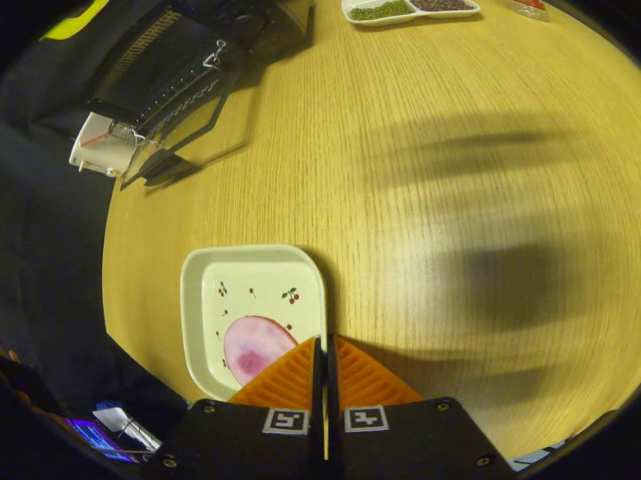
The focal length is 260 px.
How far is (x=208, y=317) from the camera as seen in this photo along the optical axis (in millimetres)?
191

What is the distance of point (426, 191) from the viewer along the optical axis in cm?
12.6

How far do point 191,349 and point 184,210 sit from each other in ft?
0.53

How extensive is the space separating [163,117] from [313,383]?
1.257 ft

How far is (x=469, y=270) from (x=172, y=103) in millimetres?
367

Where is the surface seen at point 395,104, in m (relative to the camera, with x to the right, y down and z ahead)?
(0.050, -0.104, 0.141)

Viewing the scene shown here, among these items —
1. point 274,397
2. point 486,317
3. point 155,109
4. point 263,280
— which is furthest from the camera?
point 155,109

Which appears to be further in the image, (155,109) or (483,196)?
(155,109)

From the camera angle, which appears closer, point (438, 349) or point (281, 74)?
point (438, 349)

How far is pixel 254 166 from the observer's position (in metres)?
0.20

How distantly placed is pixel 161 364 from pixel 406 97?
1.347 ft

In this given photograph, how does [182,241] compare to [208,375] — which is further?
[182,241]

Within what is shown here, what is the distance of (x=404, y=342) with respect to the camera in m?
0.12

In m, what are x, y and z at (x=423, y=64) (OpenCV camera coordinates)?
(0.077, -0.149, 0.132)

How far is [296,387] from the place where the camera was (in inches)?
3.48

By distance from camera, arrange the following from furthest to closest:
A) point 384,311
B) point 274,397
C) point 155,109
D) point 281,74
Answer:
point 155,109 → point 281,74 → point 384,311 → point 274,397

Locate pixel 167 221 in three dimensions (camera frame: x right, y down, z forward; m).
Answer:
(-0.184, -0.024, 0.262)

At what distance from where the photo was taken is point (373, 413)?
61 mm

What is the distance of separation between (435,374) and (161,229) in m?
0.32

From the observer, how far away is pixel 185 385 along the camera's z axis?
21.2 cm

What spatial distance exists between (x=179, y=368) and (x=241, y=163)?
0.26 m

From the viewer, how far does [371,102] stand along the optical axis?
0.15m

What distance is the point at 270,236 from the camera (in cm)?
17.4
